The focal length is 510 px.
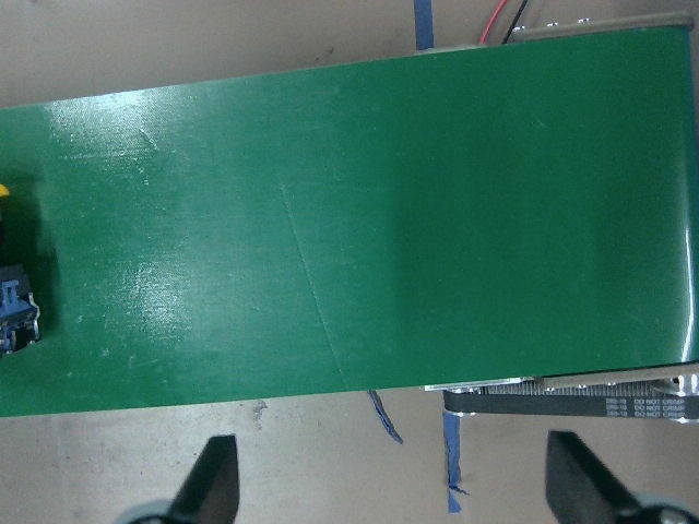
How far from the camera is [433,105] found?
22.7 cm

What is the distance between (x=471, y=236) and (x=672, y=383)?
0.377 ft

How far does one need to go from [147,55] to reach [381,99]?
0.536 ft

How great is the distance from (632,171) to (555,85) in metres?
0.05

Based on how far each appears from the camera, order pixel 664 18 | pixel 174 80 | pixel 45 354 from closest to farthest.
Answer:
pixel 664 18 < pixel 45 354 < pixel 174 80

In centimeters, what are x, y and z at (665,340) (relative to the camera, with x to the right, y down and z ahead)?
(14.1, 3.5, 22.7)

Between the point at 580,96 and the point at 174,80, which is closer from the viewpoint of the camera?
the point at 580,96

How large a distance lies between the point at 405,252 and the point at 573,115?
0.314ft

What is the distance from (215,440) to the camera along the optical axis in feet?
0.46

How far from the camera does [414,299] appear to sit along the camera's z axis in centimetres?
23.5

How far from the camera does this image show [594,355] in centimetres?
22.9

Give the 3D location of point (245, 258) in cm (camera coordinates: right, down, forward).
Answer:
(-5.0, -0.2, 23.9)

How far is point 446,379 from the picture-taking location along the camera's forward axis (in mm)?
234

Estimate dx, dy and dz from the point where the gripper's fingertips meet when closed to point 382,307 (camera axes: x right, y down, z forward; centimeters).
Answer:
(0.3, -3.7, 7.6)

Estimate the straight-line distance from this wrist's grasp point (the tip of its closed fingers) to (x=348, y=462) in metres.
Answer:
0.17

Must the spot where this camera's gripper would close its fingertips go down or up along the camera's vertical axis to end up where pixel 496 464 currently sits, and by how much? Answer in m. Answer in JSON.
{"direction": "down", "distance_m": 0.066}

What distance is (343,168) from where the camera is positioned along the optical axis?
0.763 ft

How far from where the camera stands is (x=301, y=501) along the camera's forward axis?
320 mm

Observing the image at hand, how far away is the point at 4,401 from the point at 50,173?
11.5 cm

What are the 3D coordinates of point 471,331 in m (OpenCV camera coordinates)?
(0.055, 0.032, 0.234)

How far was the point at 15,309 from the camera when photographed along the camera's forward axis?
0.764ft

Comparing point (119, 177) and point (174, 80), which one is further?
point (174, 80)

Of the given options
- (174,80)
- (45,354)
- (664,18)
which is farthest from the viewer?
(174,80)

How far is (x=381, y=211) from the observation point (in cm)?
23.3

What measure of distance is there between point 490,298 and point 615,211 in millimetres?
67

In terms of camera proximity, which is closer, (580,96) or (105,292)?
(580,96)

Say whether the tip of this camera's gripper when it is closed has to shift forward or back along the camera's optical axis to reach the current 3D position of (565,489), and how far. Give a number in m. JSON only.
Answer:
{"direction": "back", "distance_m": 0.028}
